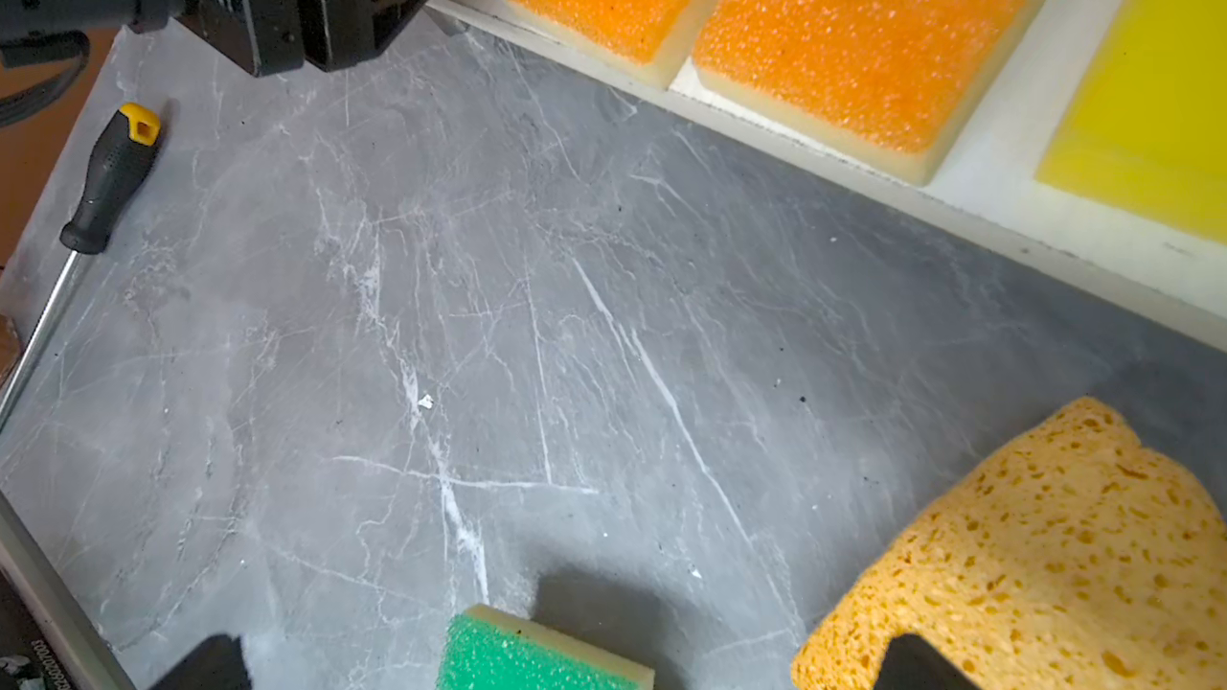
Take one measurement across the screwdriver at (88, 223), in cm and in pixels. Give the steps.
True size ≈ 21.9 cm
Opposite edges: (0, 401), (146, 108)
Size in pixels = √((146 − 0)² + (401 − 108)²) = 327 px
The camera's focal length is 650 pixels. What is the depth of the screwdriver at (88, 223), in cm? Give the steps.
Distance from the camera = focal length × true size ÷ size in pixels = 650 × 21.9 ÷ 327 = 43.5 cm
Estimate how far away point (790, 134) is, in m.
0.182
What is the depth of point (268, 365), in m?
0.343
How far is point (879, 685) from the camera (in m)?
0.096
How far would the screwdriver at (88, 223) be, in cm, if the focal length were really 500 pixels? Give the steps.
Distance from the camera = focal length × true size ÷ size in pixels = 500 × 21.9 ÷ 327 = 33.5 cm
